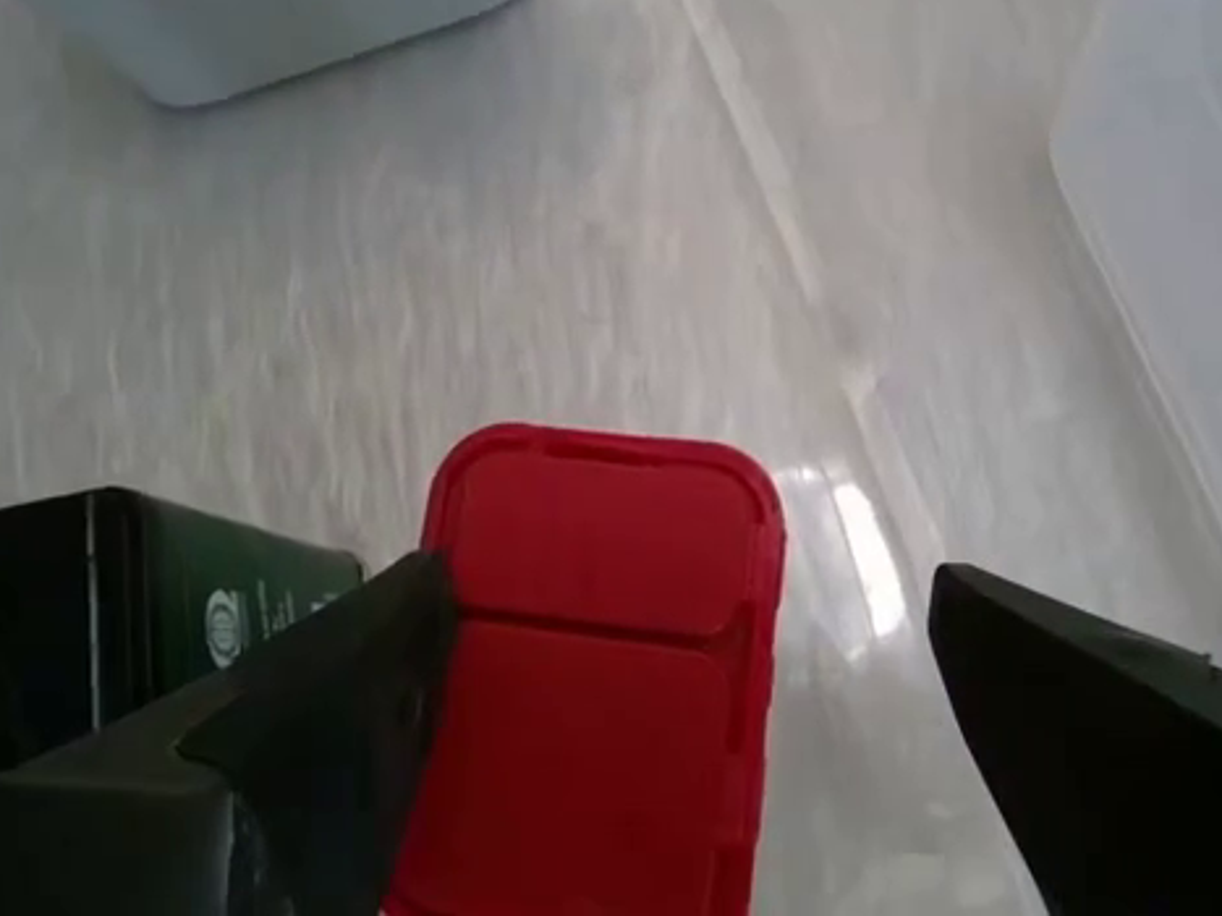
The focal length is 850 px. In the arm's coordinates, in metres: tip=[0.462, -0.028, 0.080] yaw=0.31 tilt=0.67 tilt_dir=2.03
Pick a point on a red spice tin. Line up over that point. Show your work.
Red spice tin: pixel (603, 626)
Where the gripper would land: (698, 594)
Error right in the picture ≈ -0.012 m
Error up in the picture ≈ -0.005 m
Picture right, in the arm's axes = (cos(yaw), sin(yaw)) = (cos(0.31), sin(0.31)) = (0.952, 0.305)
Picture up, in the arm's axes = (-sin(yaw), cos(yaw)) = (-0.305, 0.952)
Move = error right · picture right + error up · picture up = -0.012 · (0.952, 0.305) + (-0.005) · (-0.305, 0.952) = (-0.010, -0.008) m
New position = tip + move = (0.462, -0.028) + (-0.010, -0.008) = (0.452, -0.036) m
Length of the move = √((-0.010)² + (-0.008)²) = 0.013 m
Lined up to begin with (within 0.02 m)? 0.013 < 0.02, so yes
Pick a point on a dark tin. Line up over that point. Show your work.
Dark tin: pixel (108, 626)
Where the gripper would land: (698, 594)
Error right in the picture ≈ -0.079 m
Error up in the picture ≈ -0.004 m
Picture right, in the arm's axes = (cos(yaw), sin(yaw)) = (cos(0.31), sin(0.31)) = (0.952, 0.305)
Picture up, in the arm's axes = (-sin(yaw), cos(yaw)) = (-0.305, 0.952)
Move = error right · picture right + error up · picture up = -0.079 · (0.952, 0.305) + (-0.004) · (-0.305, 0.952) = (-0.074, -0.028) m
New position = tip + move = (0.462, -0.028) + (-0.074, -0.028) = (0.388, -0.056) m
Length of the move = √((-0.074)² + (-0.028)²) = 0.079 m
Lined up to begin with (within 0.02 m)? 0.079 ≥ 0.02, so no
